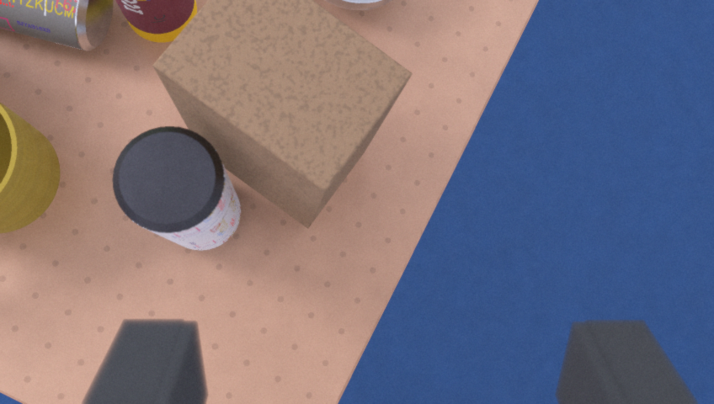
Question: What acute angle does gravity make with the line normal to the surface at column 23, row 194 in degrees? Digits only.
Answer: 89

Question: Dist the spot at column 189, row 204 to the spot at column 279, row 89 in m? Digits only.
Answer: 0.07

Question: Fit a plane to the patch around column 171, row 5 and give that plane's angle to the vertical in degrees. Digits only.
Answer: 0

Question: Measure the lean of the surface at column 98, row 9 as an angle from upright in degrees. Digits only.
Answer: 0

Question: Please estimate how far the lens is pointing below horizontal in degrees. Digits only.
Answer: 79

